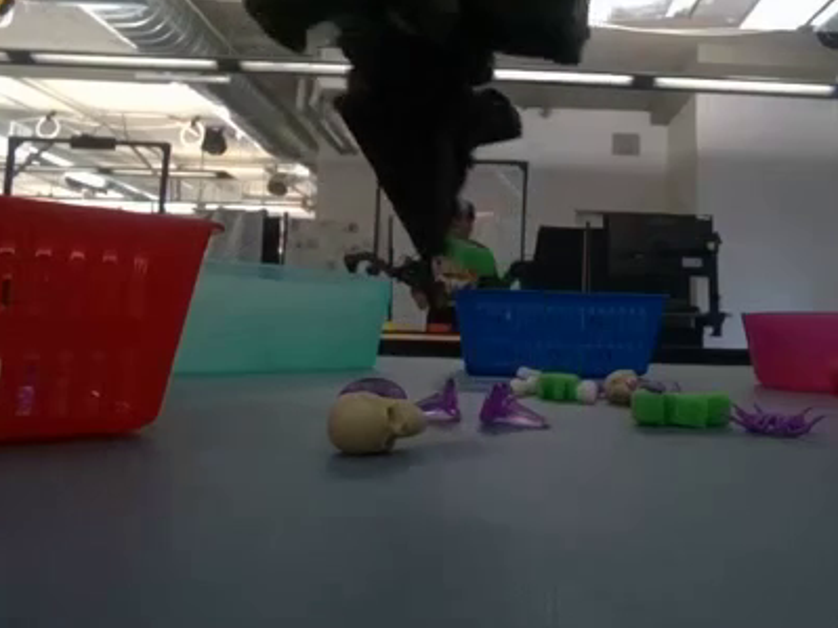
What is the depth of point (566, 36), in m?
0.310
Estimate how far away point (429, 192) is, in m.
0.304
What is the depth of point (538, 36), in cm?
31.6
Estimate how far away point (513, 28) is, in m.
0.314
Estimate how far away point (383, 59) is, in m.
0.289
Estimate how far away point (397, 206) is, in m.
0.309
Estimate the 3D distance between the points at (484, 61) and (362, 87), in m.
0.077
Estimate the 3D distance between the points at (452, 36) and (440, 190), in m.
0.072
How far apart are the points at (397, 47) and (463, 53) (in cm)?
5.3
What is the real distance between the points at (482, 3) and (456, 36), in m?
0.024
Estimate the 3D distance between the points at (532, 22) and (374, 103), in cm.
7.9
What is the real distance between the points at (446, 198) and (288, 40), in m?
0.097
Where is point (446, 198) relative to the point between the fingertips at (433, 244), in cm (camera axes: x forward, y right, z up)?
0.6, 0.5, 2.2
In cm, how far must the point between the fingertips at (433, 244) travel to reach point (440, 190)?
2.6
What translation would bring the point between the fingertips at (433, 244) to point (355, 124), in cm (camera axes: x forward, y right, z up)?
-0.9, -3.4, 5.3
